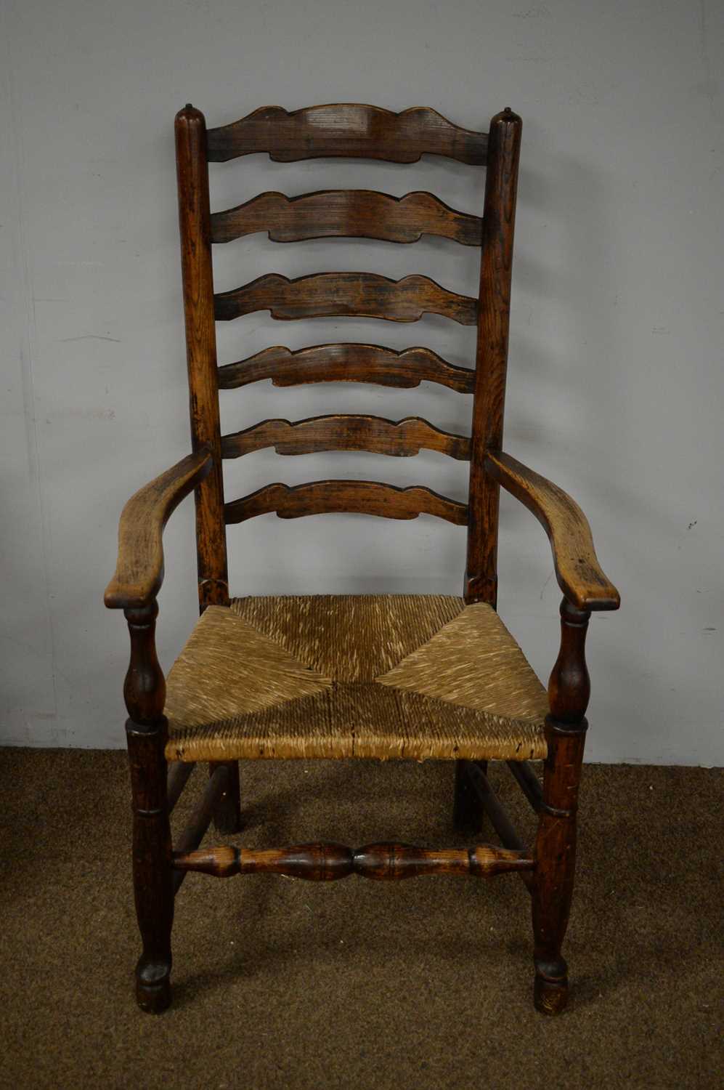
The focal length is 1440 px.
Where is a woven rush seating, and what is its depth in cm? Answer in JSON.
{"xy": [355, 680], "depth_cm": 202.4}
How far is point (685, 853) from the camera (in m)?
2.387
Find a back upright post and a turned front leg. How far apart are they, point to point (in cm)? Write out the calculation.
Back upright post: pixel (202, 387), depth ≈ 218.0 cm
Turned front leg: pixel (558, 811), depth ≈ 192.9 cm
Offset in the image plane ≈ 78.2 cm
Depth offset = 218.0 − 192.9 = 25.1 cm
Total distance = √(offset in the image plane² + depth offset²) = √(78.2² + 25.1²) = 82.1 cm
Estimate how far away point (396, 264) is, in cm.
235.7
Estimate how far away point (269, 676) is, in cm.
200.7
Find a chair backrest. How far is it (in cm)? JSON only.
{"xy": [350, 301], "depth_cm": 220.7}
